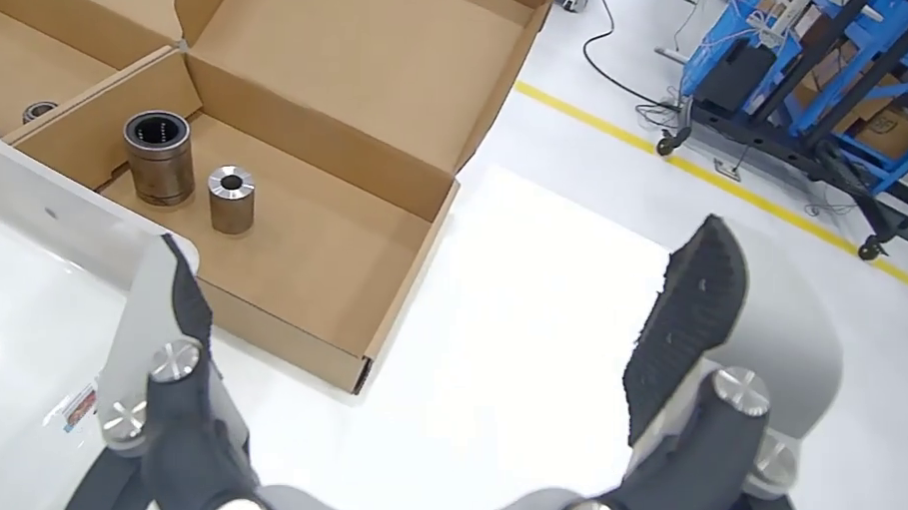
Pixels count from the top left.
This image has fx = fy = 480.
Length of the dark steel hollow cylinder located at (158,140)? In inches, please.
around 3.2 inches
